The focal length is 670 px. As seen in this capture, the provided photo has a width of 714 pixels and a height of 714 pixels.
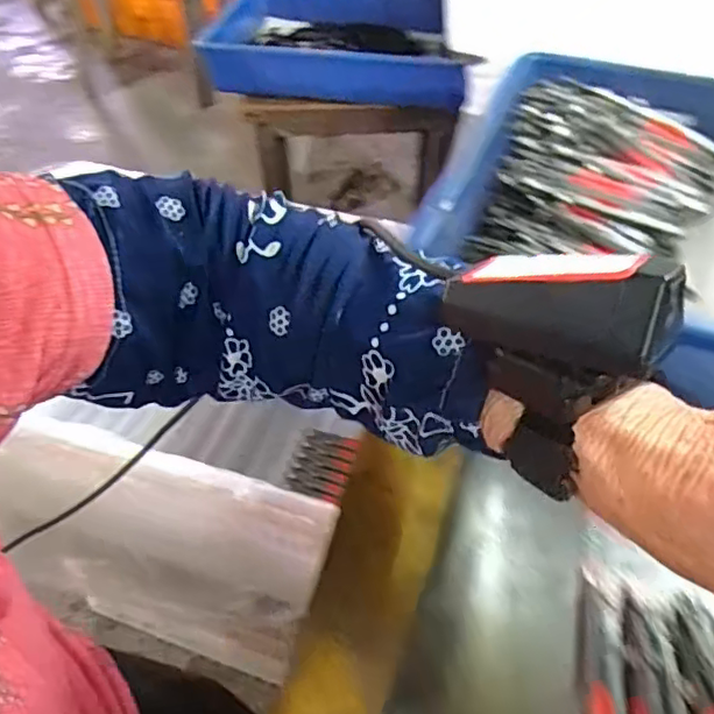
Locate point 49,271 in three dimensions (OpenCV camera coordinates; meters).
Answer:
(-0.105, -0.029, 0.228)

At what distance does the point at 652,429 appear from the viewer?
0.713 feet

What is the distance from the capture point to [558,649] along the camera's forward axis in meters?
0.288

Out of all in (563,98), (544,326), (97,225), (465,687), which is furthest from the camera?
(563,98)

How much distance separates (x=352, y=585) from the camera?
1.021ft

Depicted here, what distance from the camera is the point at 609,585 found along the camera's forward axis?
12.08 inches

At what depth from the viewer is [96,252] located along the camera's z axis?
0.245m

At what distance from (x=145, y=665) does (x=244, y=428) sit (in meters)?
0.323

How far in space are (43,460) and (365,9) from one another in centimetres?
92.7

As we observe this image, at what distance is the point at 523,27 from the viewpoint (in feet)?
2.688

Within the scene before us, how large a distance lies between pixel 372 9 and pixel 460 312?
1.059 meters

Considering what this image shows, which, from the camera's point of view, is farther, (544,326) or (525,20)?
(525,20)

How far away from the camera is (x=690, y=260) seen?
0.434 meters

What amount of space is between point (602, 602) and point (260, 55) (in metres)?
0.866

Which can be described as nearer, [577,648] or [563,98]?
[577,648]

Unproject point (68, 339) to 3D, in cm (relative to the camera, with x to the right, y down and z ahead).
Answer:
(-10.4, -0.6, 23.9)

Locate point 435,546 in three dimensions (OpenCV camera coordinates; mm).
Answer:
(37, 91, 320)

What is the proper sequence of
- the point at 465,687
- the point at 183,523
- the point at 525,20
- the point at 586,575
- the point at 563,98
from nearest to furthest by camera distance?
1. the point at 465,687
2. the point at 586,575
3. the point at 563,98
4. the point at 183,523
5. the point at 525,20

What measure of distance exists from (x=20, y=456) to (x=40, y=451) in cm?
2.6

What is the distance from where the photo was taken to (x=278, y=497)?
0.474 m

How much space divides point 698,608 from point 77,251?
295mm

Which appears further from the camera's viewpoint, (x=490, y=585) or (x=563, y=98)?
(x=563, y=98)

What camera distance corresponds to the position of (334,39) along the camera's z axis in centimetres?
110.4
